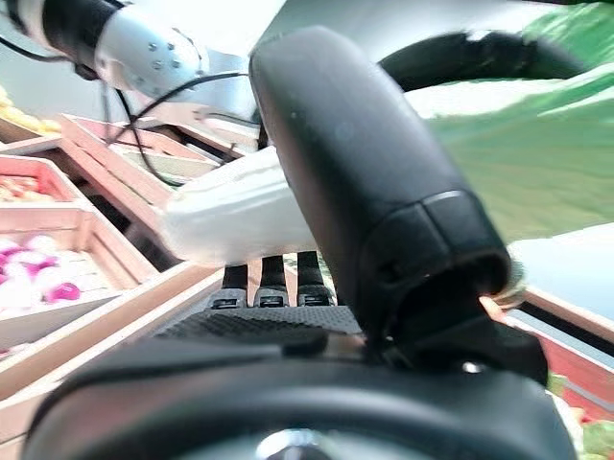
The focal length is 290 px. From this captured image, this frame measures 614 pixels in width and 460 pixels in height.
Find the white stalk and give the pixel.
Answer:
(240, 215)

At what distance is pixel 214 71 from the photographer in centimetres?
22.8
